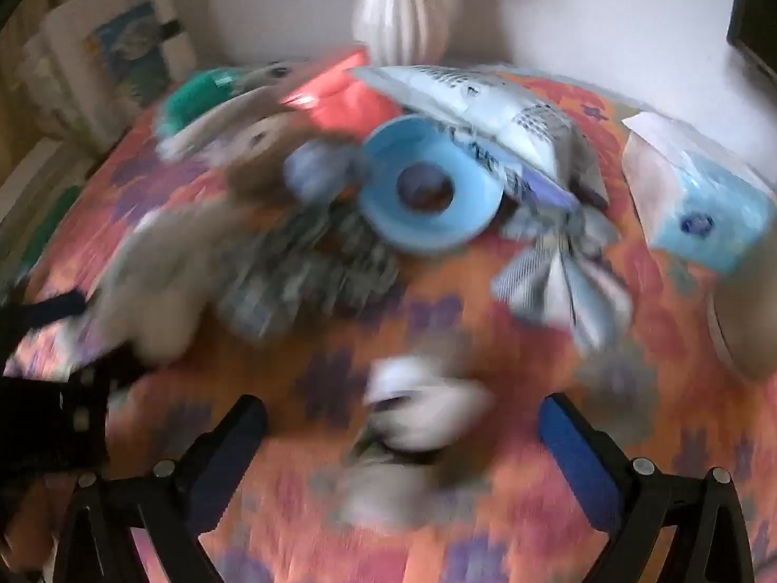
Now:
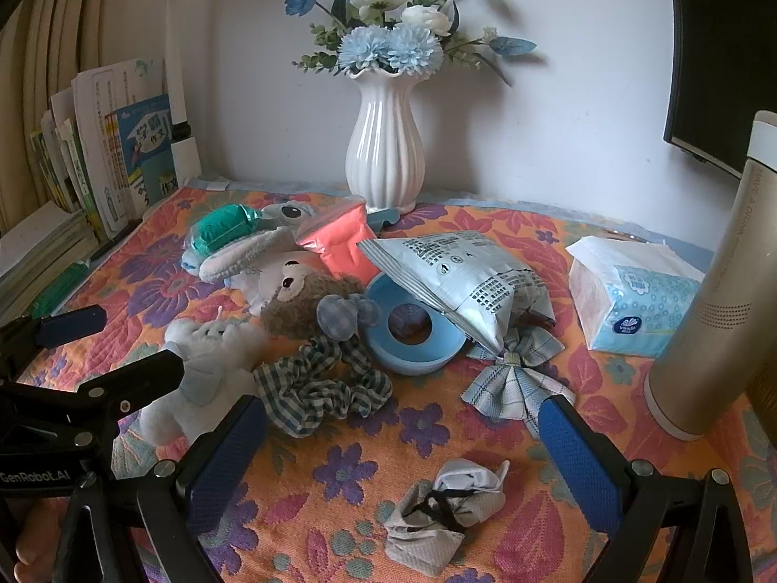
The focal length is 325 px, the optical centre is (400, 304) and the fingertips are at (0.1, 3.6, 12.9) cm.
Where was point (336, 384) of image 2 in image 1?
[320, 265]
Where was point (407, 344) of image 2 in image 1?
[420, 215]
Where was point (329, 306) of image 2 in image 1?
[305, 155]
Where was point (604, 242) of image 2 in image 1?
[667, 122]
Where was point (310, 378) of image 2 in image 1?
[286, 256]
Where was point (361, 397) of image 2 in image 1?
[354, 283]
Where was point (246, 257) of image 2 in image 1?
[215, 125]
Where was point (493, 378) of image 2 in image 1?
[533, 265]
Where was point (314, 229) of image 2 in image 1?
[301, 83]
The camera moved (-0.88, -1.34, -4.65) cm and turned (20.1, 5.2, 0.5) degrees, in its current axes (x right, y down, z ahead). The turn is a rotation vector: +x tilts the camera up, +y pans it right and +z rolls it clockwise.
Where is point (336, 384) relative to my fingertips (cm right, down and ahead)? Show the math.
Match in image 1: (320, 265)
Lens distortion: small
Corrected for the turn = (320, 265) rotated by (-20.1, -5.2, -0.5) degrees = (286, 382)
Shift in x = 286 - 336 = -50 px
Pixels from centre = 286 - 400 = -114 px
Depth = (focal length * move right - pixels from centre * move ahead) / shift = (325 * (-0.88) - (-114) * (-4.65)) / (-50) = (-286 - 530.1) / (-50) = -816.1 / (-50) = 16.3 cm
Right of the camera ≈ -3.3 cm
Down from the camera ≈ 4.2 cm
From the fingertips = (right, down, depth) - fingertips = (-3.3, 4.2, 16.3) - (0.1, 3.6, 12.9) = (-3.4, 0.6, 3.4) cm
Would the fingertips close on that exact spot? no
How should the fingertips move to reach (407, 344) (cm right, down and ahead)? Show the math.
Match in image 1: (420, 215)
Lens distortion: small
Corrected for the turn = (420, 215) rotated by (-20.1, -5.2, -0.5) degrees = (390, 331)
Shift in x = 390 - 407 = -17 px
Pixels from centre = 390 - 400 = -10 px
Depth = (focal length * move right - pixels from centre * move ahead) / shift = (325 * (-0.88) - (-10) * (-4.65)) / (-17) = (-286 - 46.5) / (-17) = -332.5 / (-17) = 19.6 cm
Right of the camera = (x - centre x) * depth / focal length = (407 - 400) * 19.6 / 325 = 0.4 cm
Down from the camera = (y - centre y) * depth / focal length = (344 - 304) * 19.6 / 325 = 2.4 cm
From the fingertips = (right, down, depth) - fingertips = (0.4, 2.4, 19.6) - (0.1, 3.6, 12.9) = (0.3, -1.2, 6.7) cm
Would the fingertips close on that exact spot? no
